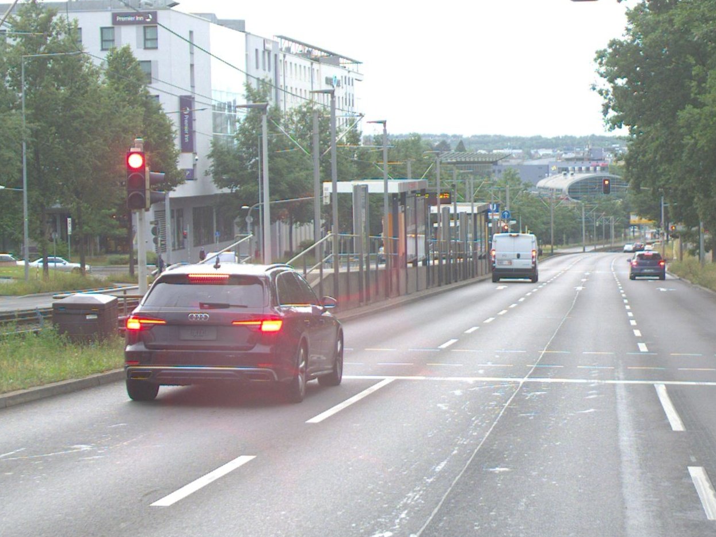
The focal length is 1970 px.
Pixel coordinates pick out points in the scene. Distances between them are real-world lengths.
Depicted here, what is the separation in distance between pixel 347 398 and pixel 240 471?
7129 mm

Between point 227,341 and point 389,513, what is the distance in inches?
310

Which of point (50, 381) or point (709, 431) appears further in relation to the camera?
point (50, 381)

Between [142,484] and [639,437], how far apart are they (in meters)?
5.45

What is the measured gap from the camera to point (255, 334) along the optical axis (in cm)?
1935

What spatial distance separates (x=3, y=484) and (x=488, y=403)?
8304 mm

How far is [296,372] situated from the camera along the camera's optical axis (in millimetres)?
19553

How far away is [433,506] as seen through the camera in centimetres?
1222

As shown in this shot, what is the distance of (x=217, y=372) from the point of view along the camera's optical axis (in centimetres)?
1927

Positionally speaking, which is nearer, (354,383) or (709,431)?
(709,431)

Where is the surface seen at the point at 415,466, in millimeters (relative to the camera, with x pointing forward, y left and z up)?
(14158, -414, -1412)

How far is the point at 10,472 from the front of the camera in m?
13.9

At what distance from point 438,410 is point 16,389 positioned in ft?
13.9

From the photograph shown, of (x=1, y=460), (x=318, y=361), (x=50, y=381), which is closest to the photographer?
(x=1, y=460)

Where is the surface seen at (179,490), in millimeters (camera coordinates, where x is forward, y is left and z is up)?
(12868, 1165, -1439)

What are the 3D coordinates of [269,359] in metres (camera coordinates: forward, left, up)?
(19.32, 0.86, -0.88)

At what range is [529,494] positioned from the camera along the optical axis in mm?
12613

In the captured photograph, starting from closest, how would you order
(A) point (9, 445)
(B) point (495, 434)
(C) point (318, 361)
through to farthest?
1. (A) point (9, 445)
2. (B) point (495, 434)
3. (C) point (318, 361)

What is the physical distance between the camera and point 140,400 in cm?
2062

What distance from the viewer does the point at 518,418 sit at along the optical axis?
61.7 feet

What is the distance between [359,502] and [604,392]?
10533 millimetres

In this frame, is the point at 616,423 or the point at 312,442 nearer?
the point at 312,442

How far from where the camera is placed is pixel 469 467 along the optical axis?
565 inches
